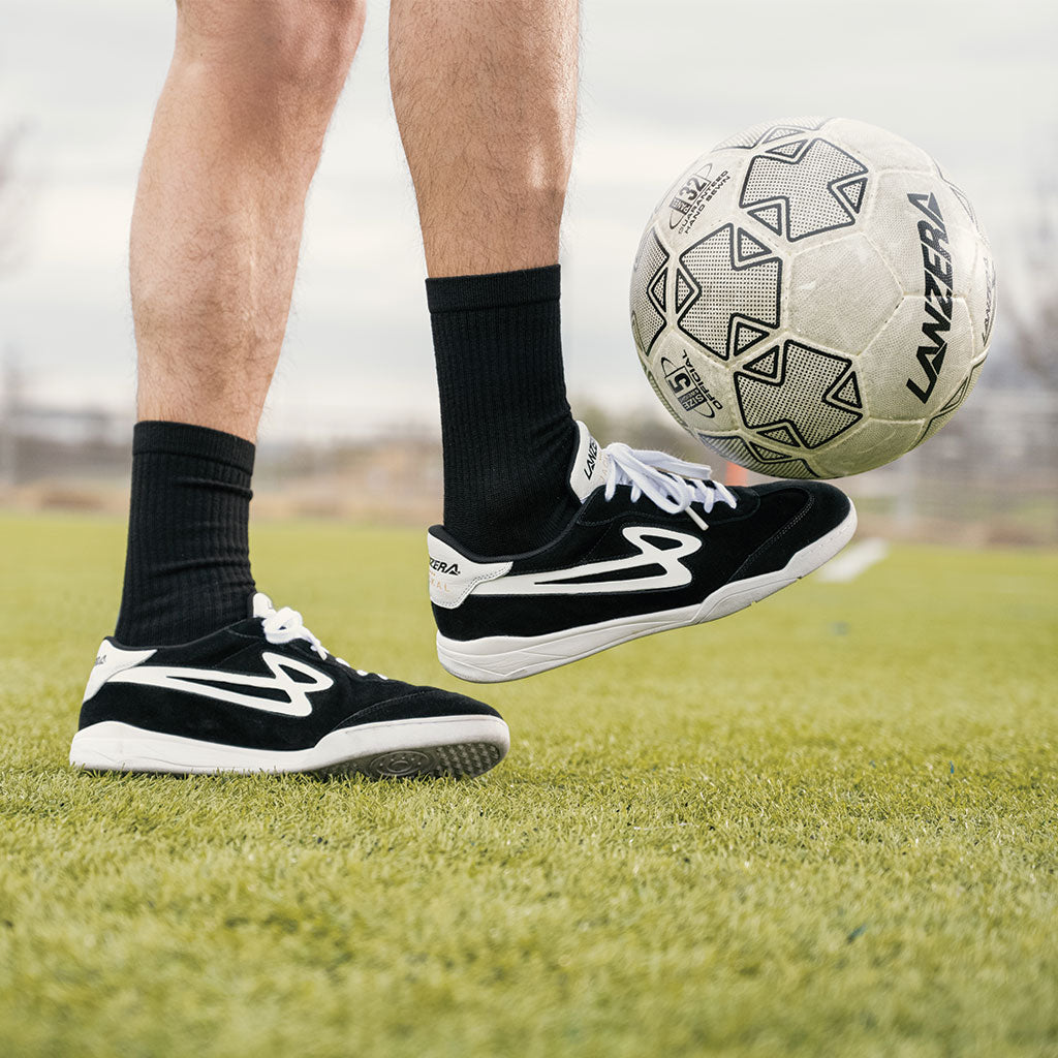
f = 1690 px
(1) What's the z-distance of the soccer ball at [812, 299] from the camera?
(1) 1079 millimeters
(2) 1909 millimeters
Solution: (1) 1079 millimeters
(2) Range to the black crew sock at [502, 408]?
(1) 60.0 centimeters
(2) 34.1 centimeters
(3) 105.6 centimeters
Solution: (3) 105.6 centimeters
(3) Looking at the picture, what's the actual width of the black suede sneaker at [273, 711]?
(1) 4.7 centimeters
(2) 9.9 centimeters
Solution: (2) 9.9 centimeters
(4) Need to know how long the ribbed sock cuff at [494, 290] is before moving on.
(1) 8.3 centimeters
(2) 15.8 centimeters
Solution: (1) 8.3 centimeters
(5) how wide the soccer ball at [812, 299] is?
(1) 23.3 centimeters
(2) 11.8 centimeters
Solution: (1) 23.3 centimeters
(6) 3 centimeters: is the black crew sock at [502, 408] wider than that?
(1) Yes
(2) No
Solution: (1) Yes
